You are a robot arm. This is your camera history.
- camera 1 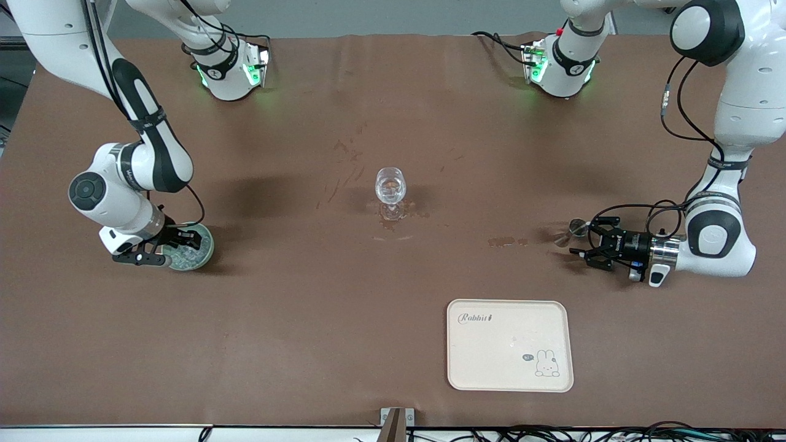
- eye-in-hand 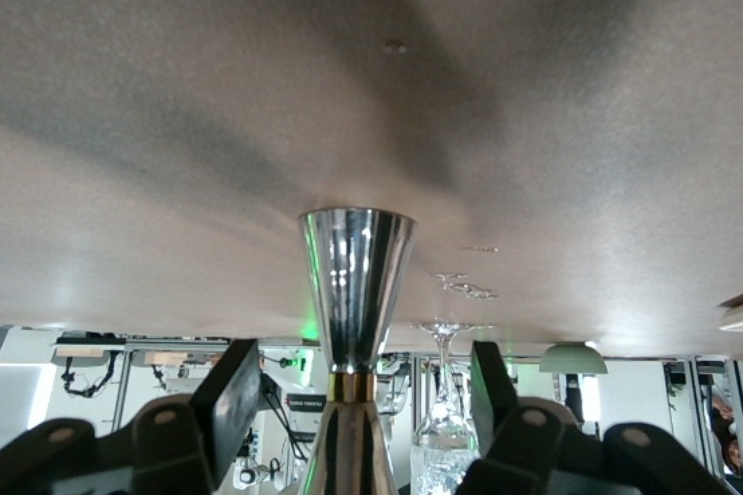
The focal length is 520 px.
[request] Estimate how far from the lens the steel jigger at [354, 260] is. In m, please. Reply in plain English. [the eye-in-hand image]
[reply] Its depth is about 0.166 meters.
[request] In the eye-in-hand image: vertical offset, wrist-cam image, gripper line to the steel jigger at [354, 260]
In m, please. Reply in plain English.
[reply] Go 0.038 meters up.
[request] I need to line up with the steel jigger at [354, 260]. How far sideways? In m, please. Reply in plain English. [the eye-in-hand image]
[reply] Close to 0.003 meters left.
